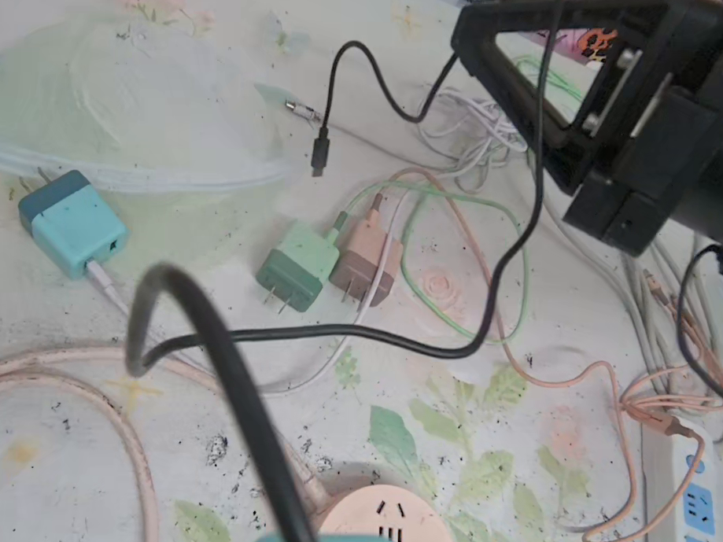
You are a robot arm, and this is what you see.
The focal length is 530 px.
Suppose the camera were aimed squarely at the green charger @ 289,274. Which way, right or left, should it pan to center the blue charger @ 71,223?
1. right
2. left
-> 2. left
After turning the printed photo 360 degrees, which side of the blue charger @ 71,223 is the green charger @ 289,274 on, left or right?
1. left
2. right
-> 2. right
